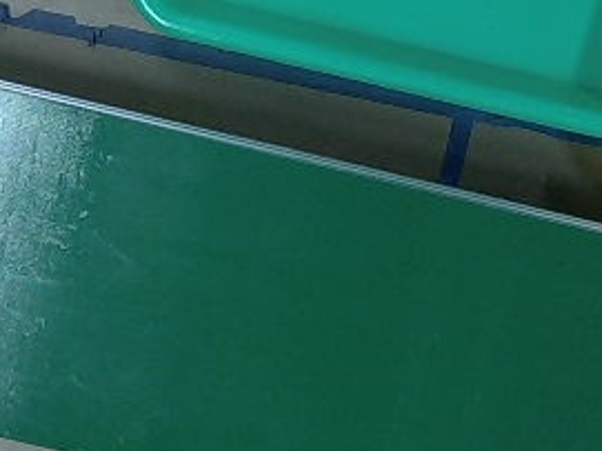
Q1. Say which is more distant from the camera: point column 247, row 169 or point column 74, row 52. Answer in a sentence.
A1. The more distant is point column 74, row 52.

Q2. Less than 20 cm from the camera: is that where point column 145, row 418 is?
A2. no

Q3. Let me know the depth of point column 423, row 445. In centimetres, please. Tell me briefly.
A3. Close to 44.5 cm.

